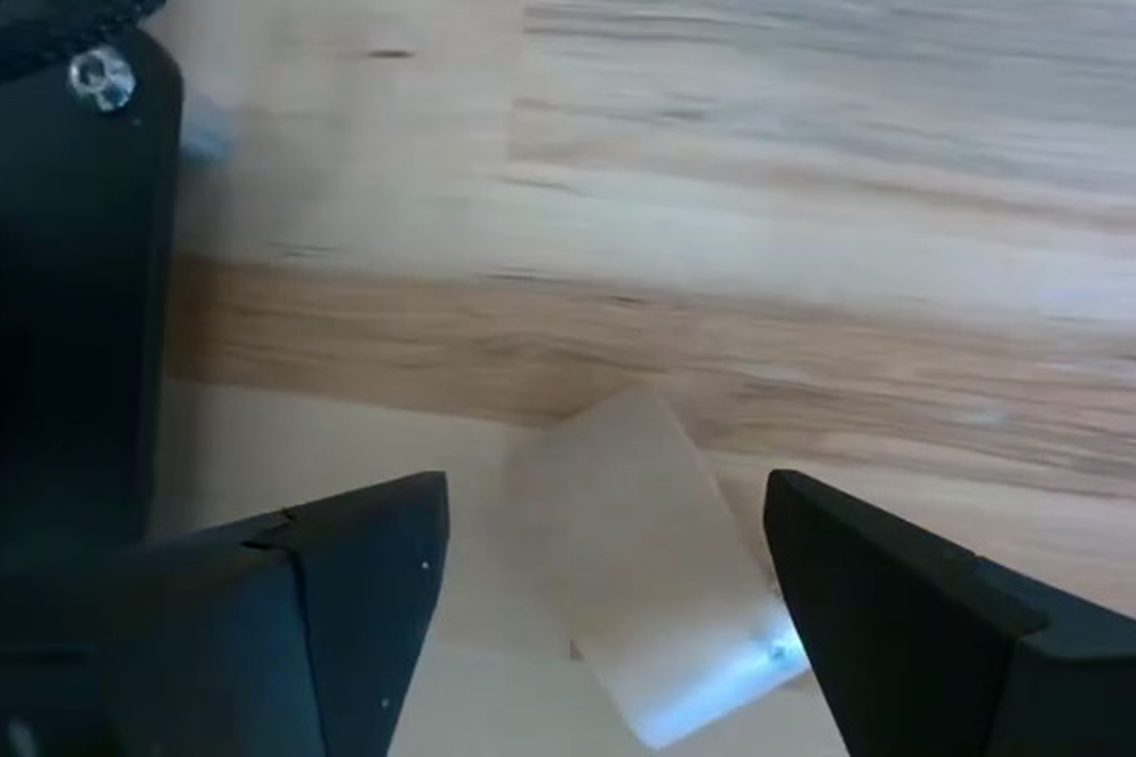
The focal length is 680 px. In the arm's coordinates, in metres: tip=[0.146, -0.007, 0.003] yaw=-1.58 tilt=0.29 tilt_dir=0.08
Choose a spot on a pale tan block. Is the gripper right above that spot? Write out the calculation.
Pale tan block: pixel (653, 558)
Going straight down, the gripper lands at: (602, 487)
Error right in the picture: about 0.008 m
Error up in the picture: about -0.013 m
Picture right, in the arm's axes = (cos(yaw), sin(yaw)) = (cos(-1.58), sin(-1.58)) = (-0.009, -1.000)
Picture up, in the arm's axes = (-sin(yaw), cos(yaw)) = (1.000, -0.009)
Move = error right * picture right + error up * picture up = 0.008 * (-0.009, -1.000) + (-0.013) * (1.000, -0.009) = (-0.013, -0.008) m
New position = tip + move = (0.146, -0.007) + (-0.013, -0.008) = (0.133, -0.015) m
Distance to move = sqrt((-0.013)^2 + (-0.008)^2) = 0.015 m
Lined up (within 0.02 m)? 0.015 < 0.02, so yes
